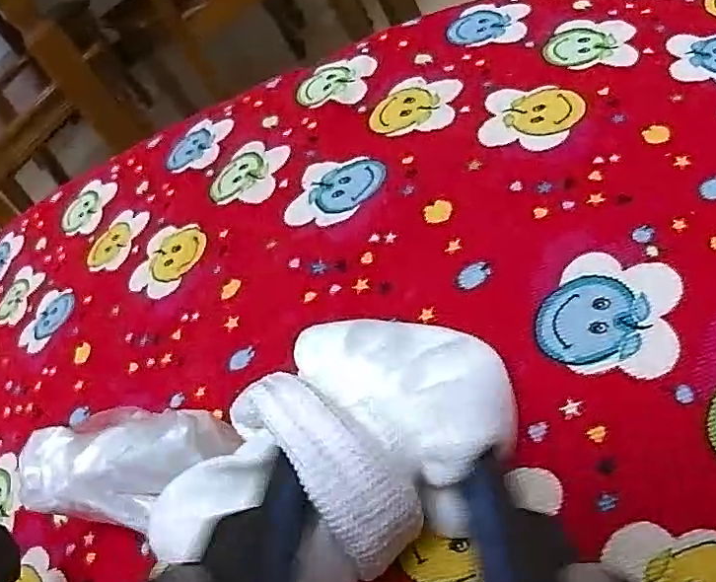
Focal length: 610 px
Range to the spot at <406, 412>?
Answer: 0.115 m
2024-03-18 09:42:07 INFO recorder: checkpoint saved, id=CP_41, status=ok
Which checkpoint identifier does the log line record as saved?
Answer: The log line records the checkpoint identifier CP_41.
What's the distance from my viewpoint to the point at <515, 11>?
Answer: 0.242 m
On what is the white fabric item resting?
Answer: On the red patterned cloth.
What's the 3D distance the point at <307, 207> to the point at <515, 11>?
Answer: 0.131 m
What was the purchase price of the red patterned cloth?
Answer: The photo cannot show that.
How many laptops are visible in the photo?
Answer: None.
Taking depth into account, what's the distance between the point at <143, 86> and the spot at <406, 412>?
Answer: 1.460 m
